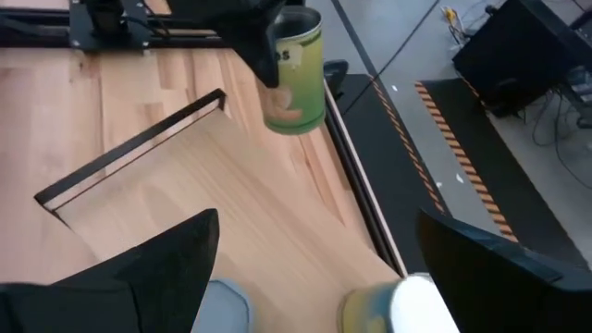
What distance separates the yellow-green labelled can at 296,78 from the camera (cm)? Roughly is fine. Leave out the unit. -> 26
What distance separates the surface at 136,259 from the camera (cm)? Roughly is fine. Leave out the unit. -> 7
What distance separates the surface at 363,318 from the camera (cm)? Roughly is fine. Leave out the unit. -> 25
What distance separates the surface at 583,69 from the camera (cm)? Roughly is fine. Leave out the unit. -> 195
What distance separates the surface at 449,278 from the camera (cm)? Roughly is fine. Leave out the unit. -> 9
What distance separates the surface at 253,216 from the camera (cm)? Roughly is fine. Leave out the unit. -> 32
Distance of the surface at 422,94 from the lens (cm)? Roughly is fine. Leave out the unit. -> 209
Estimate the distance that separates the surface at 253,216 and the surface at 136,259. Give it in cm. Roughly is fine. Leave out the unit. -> 26
